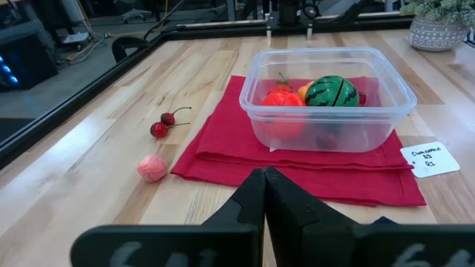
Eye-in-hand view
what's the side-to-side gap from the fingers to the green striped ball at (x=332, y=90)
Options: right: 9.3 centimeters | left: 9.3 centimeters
right: 9.3 centimeters

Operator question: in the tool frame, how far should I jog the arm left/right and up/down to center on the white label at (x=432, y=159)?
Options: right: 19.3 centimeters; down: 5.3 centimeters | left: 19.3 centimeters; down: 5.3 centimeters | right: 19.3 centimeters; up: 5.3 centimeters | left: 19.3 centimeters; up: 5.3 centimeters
right: 19.3 centimeters; down: 5.3 centimeters

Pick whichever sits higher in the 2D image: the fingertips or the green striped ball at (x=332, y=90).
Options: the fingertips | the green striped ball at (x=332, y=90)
the green striped ball at (x=332, y=90)

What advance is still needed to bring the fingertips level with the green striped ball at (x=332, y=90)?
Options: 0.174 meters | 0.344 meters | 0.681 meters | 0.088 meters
0.174 meters

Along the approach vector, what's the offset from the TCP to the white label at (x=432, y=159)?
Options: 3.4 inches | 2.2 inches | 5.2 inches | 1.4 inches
5.2 inches

